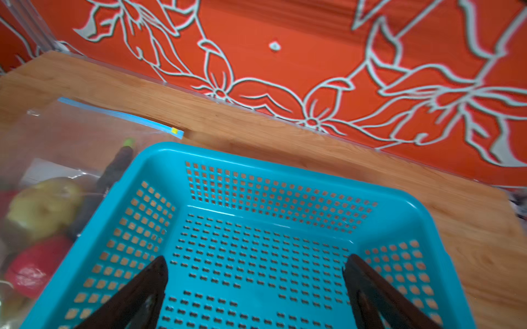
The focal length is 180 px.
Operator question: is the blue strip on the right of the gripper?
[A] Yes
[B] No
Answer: B
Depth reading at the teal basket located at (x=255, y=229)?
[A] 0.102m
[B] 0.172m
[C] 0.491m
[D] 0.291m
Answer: D
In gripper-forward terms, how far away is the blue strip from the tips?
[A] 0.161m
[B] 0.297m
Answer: B
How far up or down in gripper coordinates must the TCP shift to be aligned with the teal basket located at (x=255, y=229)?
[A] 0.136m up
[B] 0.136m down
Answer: B
